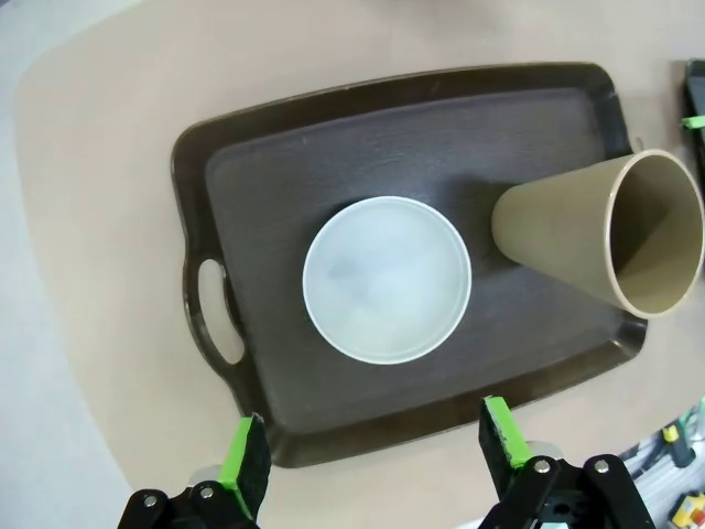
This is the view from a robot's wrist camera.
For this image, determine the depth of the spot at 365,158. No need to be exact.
Around 0.30m.
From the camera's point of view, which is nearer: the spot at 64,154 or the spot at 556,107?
The spot at 64,154.
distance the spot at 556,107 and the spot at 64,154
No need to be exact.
Around 0.44m.
